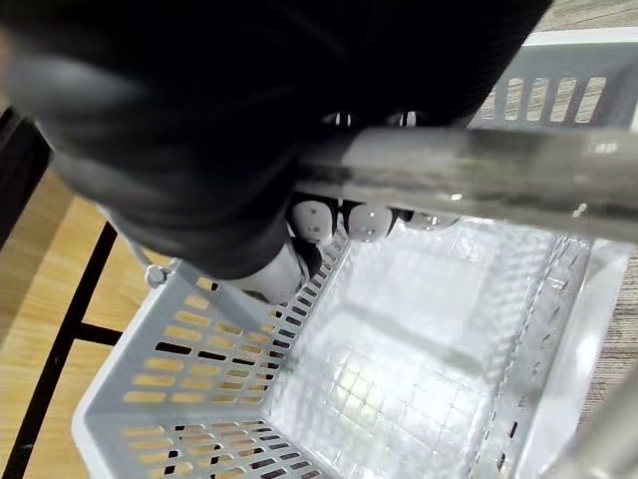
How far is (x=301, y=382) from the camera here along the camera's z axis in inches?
14.00

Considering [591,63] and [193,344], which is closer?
[591,63]

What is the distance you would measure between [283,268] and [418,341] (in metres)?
0.273

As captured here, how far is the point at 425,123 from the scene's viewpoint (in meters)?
0.078

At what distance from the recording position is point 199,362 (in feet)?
0.904

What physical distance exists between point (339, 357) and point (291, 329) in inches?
2.56

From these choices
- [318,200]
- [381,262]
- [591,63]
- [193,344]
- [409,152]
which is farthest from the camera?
[381,262]

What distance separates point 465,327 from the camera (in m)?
0.307

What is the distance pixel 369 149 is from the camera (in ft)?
0.222

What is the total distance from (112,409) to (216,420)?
9.6 cm

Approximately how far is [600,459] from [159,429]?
0.890 ft

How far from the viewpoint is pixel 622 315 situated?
0.210 m

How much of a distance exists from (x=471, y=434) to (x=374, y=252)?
8.15 inches

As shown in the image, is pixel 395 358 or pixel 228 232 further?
pixel 395 358

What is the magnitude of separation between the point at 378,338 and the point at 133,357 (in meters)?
0.241

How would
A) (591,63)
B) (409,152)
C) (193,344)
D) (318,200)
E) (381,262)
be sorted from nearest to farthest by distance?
(409,152) → (318,200) → (591,63) → (193,344) → (381,262)

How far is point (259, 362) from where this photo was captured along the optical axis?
0.328m

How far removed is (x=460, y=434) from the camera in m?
0.277

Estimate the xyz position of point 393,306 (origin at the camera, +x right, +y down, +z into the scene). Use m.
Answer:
(0.095, 0.065, 0.347)

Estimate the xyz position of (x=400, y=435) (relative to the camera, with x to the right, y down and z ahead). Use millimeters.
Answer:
(88, 183, 298)

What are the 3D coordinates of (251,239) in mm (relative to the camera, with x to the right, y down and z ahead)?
(-15, -3, 76)

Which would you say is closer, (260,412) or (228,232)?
(228,232)

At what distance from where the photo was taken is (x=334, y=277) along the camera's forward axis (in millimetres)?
387
